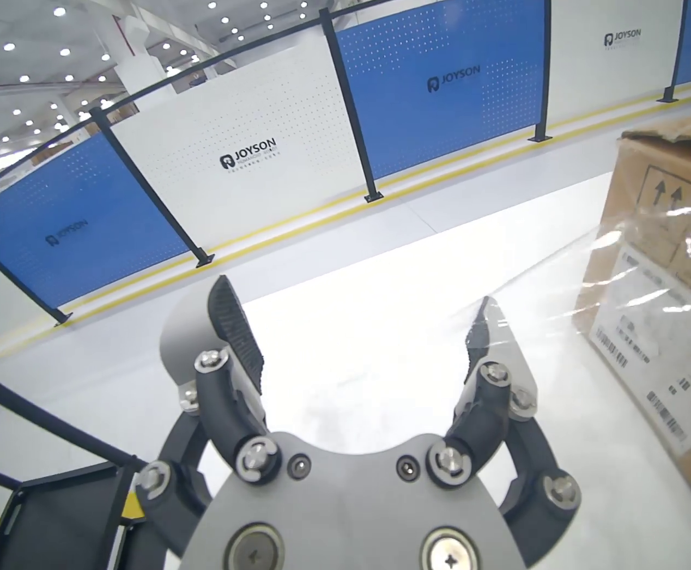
For this photo, is point (x=482, y=455) or point (x=360, y=150) closer to the camera?
[A] point (x=482, y=455) [B] point (x=360, y=150)
A
For this photo, is point (x=532, y=489) or point (x=577, y=389) closer to the camera?
[A] point (x=532, y=489) [B] point (x=577, y=389)
A
For this photo, is point (x=222, y=478) or point (x=186, y=326) closer to the camera?
[A] point (x=186, y=326) [B] point (x=222, y=478)
A
What's the camera's distance to point (x=283, y=261)?
[A] 1783 mm [B] 236 mm [C] 463 mm [D] 908 mm
A
